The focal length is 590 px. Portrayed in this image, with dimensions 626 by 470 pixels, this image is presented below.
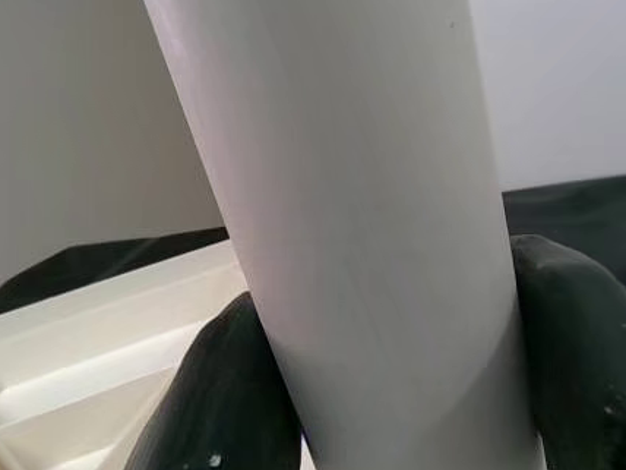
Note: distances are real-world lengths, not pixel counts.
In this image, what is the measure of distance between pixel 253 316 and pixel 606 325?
4.3 cm

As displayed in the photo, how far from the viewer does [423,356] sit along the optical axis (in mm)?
69

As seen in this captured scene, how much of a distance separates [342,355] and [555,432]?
0.03 m

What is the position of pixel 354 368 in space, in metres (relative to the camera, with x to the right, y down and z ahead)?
(0.005, 0.016, 0.070)

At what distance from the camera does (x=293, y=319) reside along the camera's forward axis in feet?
0.23

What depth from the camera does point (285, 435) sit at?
0.08 m

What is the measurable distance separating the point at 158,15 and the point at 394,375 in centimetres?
4.9

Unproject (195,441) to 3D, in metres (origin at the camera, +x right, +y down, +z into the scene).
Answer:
(-0.012, 0.021, 0.062)

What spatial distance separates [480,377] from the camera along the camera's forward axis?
0.07 metres

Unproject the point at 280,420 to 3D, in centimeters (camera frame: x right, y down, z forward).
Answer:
(-0.4, 2.4, 7.6)

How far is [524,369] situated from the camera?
76mm

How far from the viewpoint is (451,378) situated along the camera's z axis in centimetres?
7.0

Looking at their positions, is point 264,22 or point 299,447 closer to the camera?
point 264,22

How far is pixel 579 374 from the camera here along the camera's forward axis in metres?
0.06

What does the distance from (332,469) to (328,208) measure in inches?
1.57

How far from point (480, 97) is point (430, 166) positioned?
11 millimetres

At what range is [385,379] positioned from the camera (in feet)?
0.23

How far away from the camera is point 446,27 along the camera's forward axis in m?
0.06
